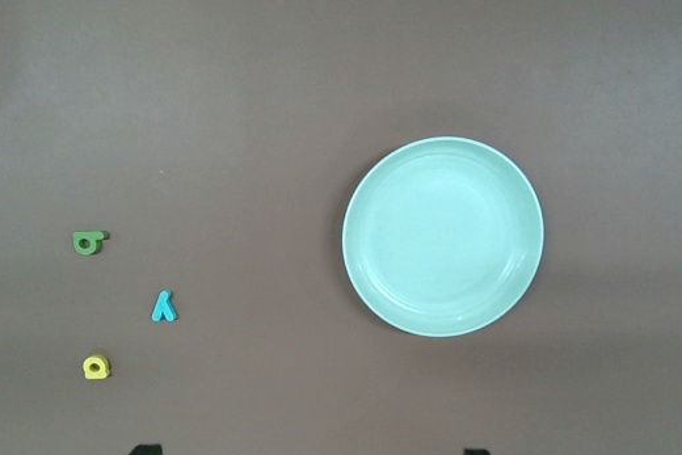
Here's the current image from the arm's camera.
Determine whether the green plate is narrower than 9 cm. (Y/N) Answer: N
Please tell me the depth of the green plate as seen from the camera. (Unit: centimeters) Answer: 52.1 cm
